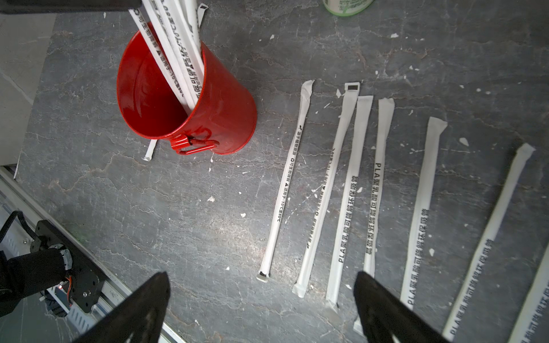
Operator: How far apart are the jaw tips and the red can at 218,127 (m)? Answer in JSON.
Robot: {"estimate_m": 0.132}
